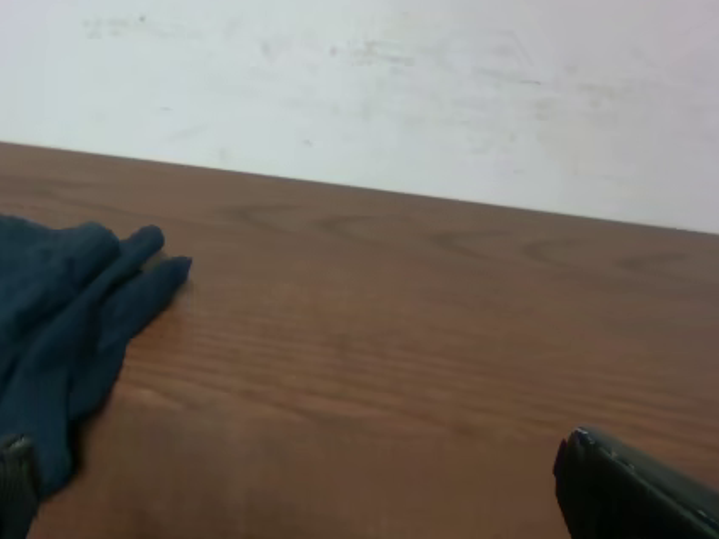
the white wall located at x=434, y=60 depth: 54.2 centimeters
pixel x=390, y=2 depth: 51.0 centimeters
pixel x=544, y=493 depth: 31.0 centimeters
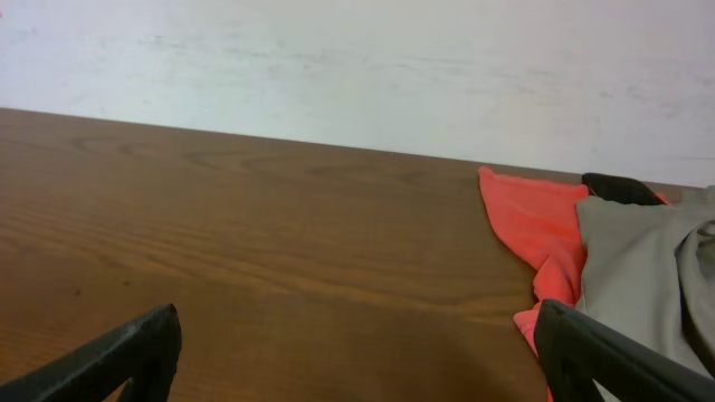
the red garment located at x=536, y=223 depth: 43.3 centimeters
pixel x=564, y=247 depth: 39.3 centimeters
pixel x=541, y=219 depth: 43.9 centimeters
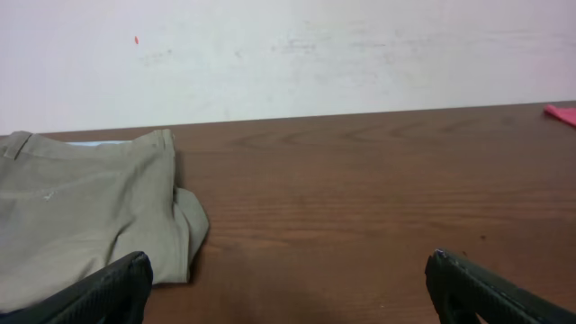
pixel x=434, y=171 depth: 42.9 centimeters
pixel x=142, y=235 depth: 25.7 centimeters
the pale wall located at x=288, y=54 depth: 53.5 centimeters
